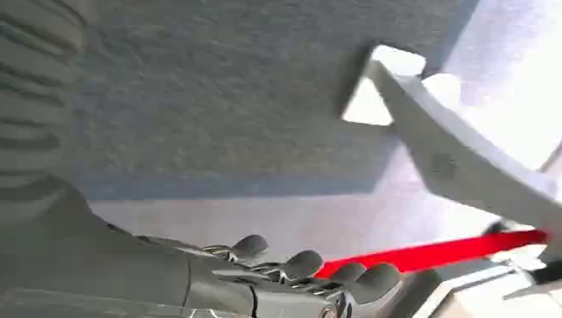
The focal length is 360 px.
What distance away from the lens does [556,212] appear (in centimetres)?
79.5

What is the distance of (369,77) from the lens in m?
1.375

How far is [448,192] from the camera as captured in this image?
1055 mm

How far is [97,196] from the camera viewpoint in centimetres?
130.0

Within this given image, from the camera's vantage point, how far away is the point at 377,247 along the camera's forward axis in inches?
87.81

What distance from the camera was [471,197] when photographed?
984 millimetres

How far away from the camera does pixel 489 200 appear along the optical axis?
93.7 cm

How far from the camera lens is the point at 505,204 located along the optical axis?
2.954 feet
